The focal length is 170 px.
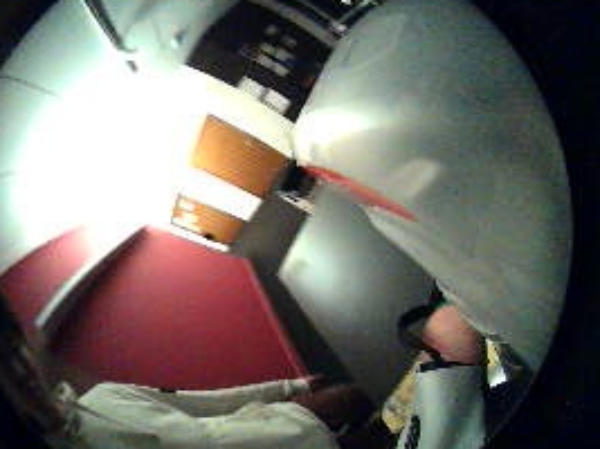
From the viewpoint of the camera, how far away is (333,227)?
0.716 metres

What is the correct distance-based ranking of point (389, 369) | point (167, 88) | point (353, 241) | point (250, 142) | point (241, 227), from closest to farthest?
point (389, 369)
point (353, 241)
point (167, 88)
point (250, 142)
point (241, 227)

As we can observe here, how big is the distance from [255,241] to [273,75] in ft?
10.015

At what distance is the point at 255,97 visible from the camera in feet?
8.361

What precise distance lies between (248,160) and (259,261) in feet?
6.602

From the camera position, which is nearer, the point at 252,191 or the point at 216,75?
the point at 216,75

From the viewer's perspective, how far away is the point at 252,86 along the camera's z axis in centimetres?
240.8

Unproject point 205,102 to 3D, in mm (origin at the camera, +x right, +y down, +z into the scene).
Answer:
(-1553, -2165, 2334)

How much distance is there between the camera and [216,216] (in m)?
3.862

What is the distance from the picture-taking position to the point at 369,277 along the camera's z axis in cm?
50.8

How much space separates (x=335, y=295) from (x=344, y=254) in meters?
0.146

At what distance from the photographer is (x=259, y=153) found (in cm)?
325.7

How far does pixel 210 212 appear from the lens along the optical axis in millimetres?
3739

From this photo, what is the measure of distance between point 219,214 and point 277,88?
2.968 m

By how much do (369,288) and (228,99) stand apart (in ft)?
11.105

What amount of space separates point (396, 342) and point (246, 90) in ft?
11.509

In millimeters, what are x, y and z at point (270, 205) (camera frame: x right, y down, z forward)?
(-546, -368, 3265)

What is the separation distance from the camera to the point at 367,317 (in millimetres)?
457

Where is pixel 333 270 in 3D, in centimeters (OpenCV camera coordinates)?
(12.7, 16.9, 63.0)

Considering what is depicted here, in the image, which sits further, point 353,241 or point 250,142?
point 250,142

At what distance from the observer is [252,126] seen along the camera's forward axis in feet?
9.427

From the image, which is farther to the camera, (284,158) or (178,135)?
(284,158)

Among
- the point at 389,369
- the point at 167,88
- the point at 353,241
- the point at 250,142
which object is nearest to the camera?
the point at 389,369
